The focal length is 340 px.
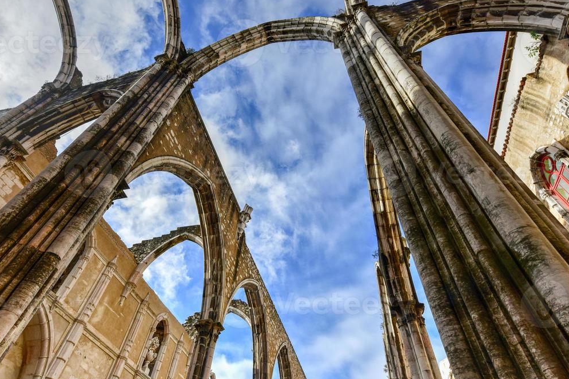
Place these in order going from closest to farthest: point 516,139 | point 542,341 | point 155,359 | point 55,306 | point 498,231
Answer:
point 542,341 → point 498,231 → point 55,306 → point 516,139 → point 155,359

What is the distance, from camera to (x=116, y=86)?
9.80 meters

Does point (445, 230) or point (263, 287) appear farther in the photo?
point (263, 287)

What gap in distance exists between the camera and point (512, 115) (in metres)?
9.84

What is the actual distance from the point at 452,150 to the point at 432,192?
0.45 metres

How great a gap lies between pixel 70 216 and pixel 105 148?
137cm

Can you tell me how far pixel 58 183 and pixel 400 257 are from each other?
8.08 m

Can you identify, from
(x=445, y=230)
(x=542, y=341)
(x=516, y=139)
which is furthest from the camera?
(x=516, y=139)

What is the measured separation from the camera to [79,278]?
9.24 metres

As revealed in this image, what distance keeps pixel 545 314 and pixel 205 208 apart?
958 centimetres

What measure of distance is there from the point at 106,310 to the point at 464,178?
10618 mm

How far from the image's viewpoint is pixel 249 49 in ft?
30.6

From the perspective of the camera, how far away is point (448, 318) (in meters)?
2.70

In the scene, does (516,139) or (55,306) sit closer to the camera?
(55,306)

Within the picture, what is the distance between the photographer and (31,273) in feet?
11.0

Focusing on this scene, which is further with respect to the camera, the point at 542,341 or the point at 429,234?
the point at 429,234

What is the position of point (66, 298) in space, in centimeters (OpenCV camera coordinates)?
(-575, 287, 873)

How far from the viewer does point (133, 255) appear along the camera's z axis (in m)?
12.0

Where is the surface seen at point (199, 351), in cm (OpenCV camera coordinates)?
(-225, 430, 885)

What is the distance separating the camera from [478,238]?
9.01 feet

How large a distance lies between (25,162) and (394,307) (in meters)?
9.94

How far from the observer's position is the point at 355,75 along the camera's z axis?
592cm

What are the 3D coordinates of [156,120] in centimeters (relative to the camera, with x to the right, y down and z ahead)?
(-237, -128, 617)
